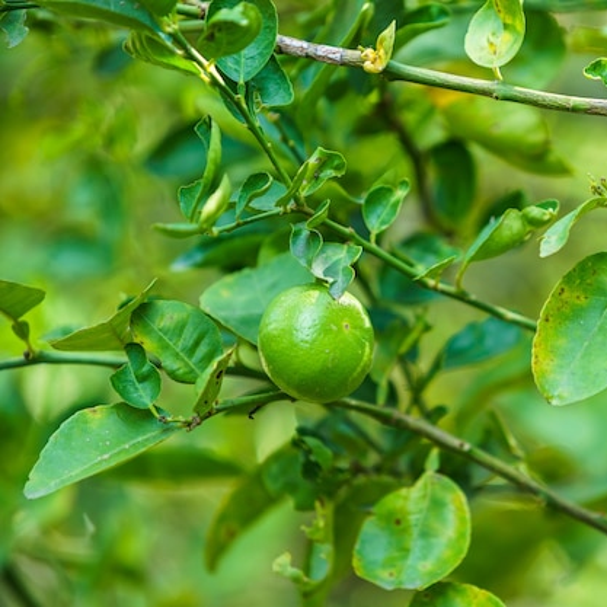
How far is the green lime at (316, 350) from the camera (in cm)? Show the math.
Opposite edges: (316, 282), (316, 403)
Real size ≈ 4.1 cm
Size in pixels = 403 - 282 = 121 px
Focal length ≈ 4040 px
Distance from the camera = focal length * real size / size in pixels = 4040 * 4.1 / 121 = 136.9 cm
